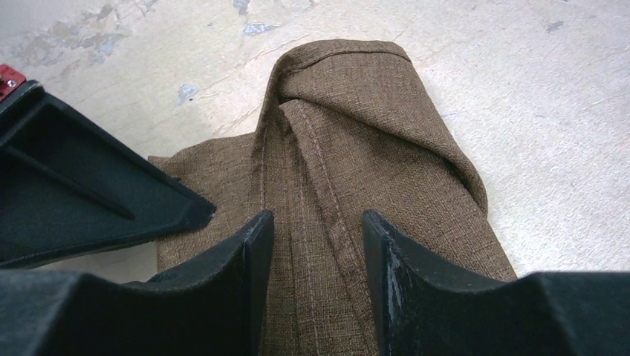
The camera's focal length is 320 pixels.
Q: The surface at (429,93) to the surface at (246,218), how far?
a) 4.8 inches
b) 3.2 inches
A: a
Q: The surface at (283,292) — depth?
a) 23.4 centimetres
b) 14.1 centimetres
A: b
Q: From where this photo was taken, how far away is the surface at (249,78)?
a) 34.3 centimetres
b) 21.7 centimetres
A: b
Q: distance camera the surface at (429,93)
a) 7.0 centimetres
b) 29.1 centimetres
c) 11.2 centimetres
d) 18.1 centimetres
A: d
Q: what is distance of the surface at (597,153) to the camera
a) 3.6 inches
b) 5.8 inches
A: b
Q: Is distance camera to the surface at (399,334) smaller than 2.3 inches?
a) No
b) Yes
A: a
